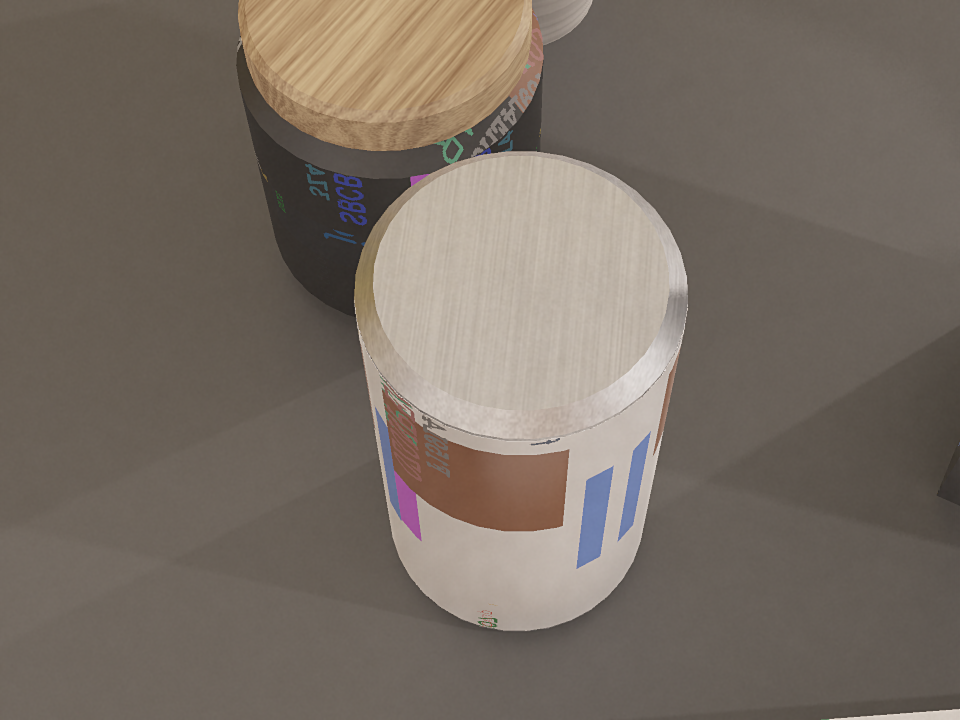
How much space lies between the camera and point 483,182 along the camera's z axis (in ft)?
1.052

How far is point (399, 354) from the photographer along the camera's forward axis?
0.302 metres

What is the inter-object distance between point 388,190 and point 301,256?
5.5 cm

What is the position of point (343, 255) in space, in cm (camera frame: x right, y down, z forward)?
(-3.5, -2.7, 41.1)

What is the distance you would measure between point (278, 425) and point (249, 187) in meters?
0.079

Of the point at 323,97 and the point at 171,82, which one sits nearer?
the point at 323,97

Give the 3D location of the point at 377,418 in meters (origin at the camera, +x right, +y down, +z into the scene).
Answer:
(-0.022, 0.012, 0.334)

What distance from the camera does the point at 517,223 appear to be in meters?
0.316

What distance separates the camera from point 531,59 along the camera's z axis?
389 mm

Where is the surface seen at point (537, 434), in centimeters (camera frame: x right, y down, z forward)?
(1.1, 1.4, 29.8)

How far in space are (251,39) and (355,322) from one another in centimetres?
10.0

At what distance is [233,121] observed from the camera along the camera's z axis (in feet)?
1.572

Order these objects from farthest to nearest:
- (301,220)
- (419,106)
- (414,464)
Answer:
1. (301,220)
2. (419,106)
3. (414,464)

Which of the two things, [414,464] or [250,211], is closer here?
[414,464]

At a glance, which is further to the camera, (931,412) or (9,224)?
(9,224)

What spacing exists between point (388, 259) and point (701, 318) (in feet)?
0.509

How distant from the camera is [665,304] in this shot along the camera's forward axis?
30.7 centimetres

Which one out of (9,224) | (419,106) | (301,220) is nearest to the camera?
(419,106)

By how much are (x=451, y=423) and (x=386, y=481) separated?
71 millimetres

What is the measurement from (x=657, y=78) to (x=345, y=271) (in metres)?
0.128

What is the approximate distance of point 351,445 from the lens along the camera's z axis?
16.85 inches

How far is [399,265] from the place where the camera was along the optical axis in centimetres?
31.2

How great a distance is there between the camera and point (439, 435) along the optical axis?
1.005ft
